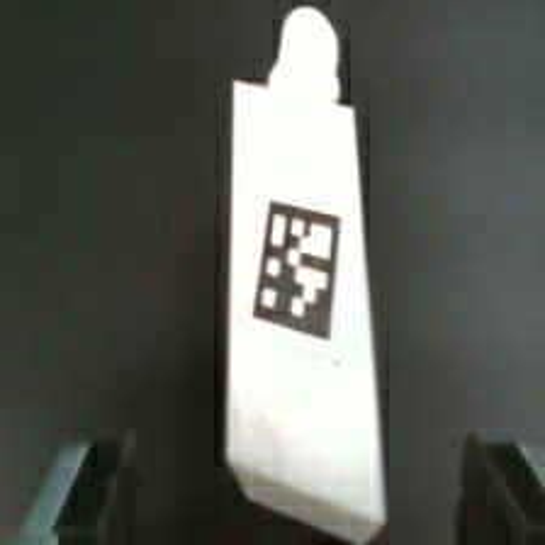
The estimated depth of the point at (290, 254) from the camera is 9.8 cm.
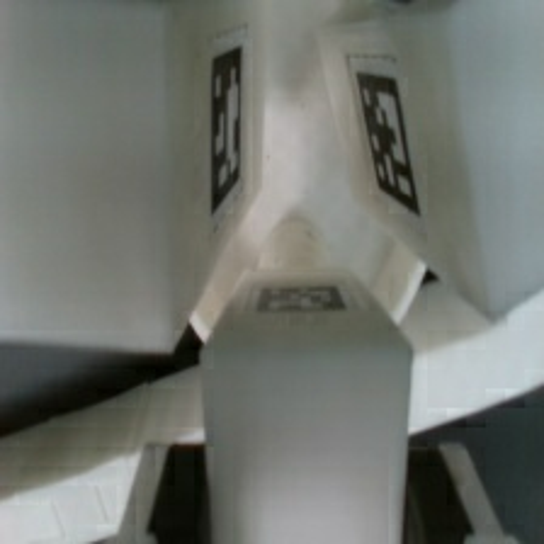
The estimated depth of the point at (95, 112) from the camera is 6.3 cm.
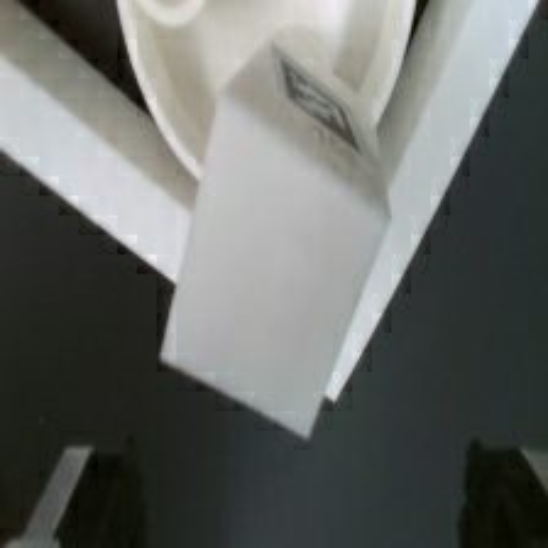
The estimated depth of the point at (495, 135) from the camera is 18.1 cm.
